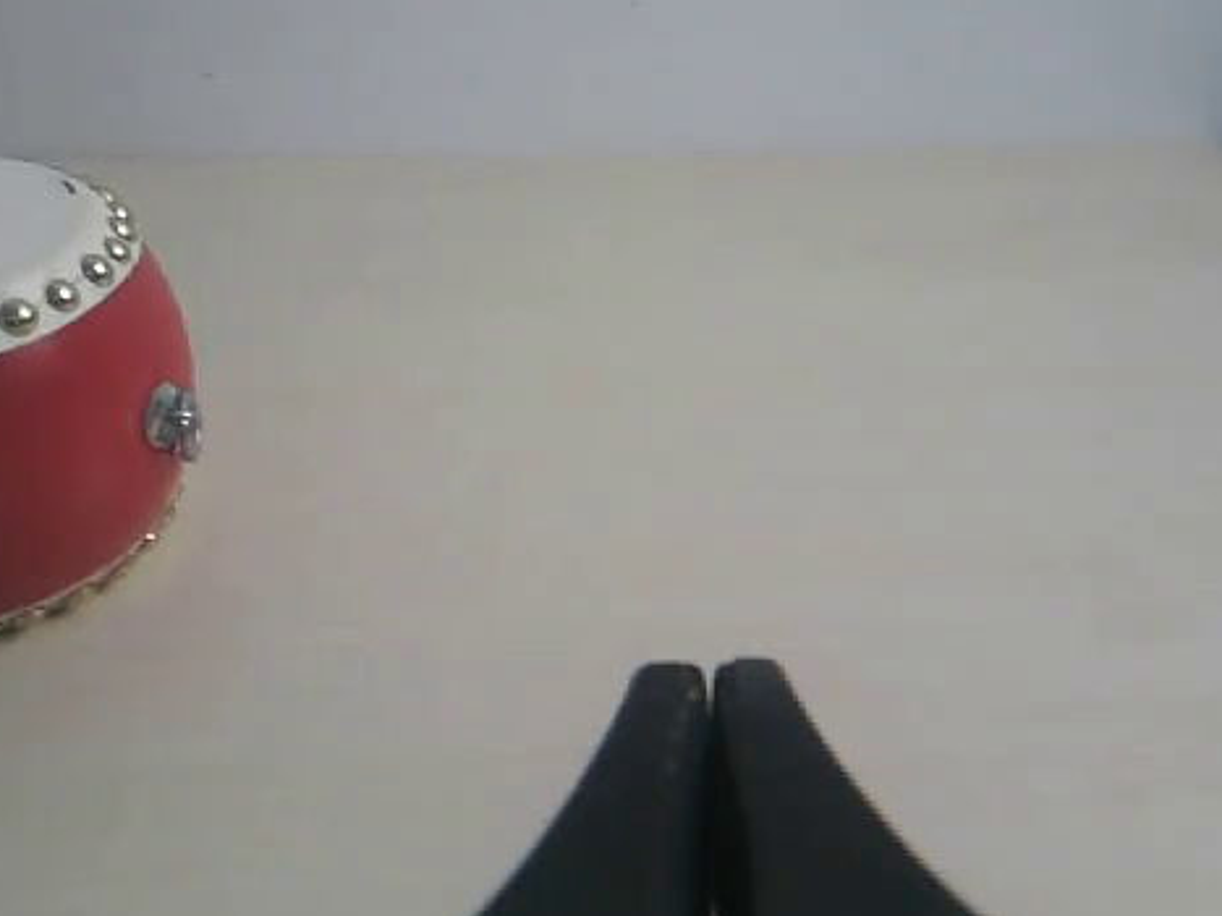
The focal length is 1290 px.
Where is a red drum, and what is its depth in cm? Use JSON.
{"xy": [1, 412], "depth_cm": 32.5}
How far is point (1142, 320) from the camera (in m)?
0.55
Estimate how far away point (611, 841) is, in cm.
8.5
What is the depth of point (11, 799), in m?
0.33
